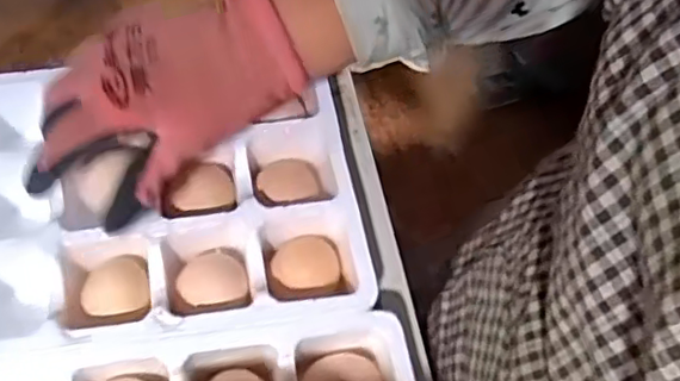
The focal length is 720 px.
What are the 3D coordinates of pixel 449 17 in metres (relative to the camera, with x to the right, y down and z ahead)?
(0.052, -0.085, 0.358)

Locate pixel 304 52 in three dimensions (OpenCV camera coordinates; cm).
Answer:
(-1.8, -6.9, 35.4)

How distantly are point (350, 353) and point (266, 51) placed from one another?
180 millimetres

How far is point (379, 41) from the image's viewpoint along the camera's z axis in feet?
1.161

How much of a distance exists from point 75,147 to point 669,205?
0.254 meters

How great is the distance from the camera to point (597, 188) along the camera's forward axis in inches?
9.93

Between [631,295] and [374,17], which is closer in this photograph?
[631,295]

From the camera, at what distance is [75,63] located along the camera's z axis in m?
0.353

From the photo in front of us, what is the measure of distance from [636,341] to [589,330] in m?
0.017

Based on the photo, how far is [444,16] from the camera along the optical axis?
35.7 cm

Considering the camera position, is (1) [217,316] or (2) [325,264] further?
(2) [325,264]

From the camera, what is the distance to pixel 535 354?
327 millimetres

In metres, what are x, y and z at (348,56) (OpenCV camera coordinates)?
(0.003, -0.068, 0.363)

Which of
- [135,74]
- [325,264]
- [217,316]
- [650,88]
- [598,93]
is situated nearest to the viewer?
[650,88]

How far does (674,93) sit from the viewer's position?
222 mm

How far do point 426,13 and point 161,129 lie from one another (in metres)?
0.141

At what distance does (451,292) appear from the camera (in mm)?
443

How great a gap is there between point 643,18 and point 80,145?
0.247 meters

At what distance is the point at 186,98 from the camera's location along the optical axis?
33.8cm

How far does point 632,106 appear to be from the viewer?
237 millimetres

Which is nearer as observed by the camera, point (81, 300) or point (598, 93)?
point (598, 93)

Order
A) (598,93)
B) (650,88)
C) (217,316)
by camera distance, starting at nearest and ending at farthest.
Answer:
1. (650,88)
2. (598,93)
3. (217,316)

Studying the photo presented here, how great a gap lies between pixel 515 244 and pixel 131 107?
0.658 feet
